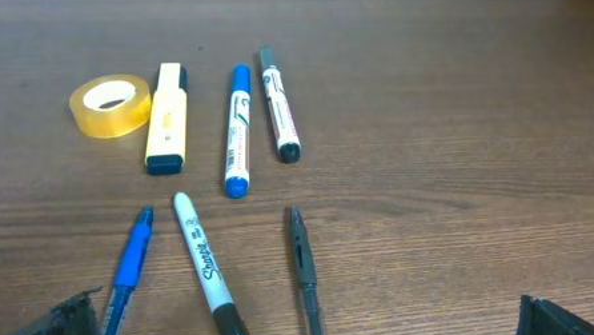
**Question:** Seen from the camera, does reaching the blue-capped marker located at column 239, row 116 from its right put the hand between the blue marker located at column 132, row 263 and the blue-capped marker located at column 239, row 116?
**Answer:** No.

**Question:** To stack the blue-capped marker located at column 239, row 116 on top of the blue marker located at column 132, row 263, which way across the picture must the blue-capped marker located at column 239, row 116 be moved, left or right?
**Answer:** Left.

